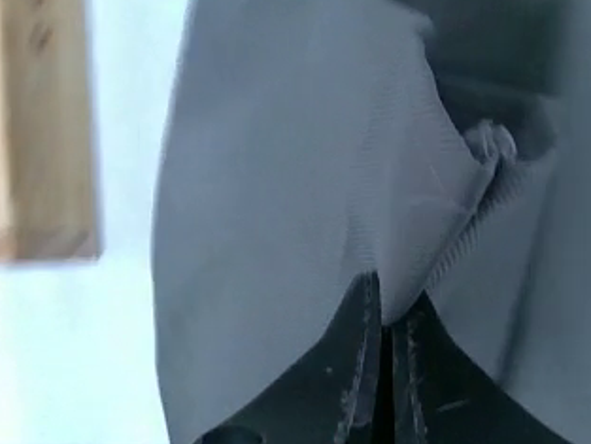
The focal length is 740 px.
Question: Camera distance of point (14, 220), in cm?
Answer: Estimated at 35.6 cm.

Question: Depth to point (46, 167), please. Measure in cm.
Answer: I'd say 37.6 cm.

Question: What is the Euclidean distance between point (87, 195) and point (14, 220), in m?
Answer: Straight line: 0.046 m.

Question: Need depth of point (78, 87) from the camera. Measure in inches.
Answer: 15.7 in from the camera.

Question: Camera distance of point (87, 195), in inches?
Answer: The depth is 15.6 in.

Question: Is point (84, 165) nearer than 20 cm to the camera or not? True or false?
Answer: false

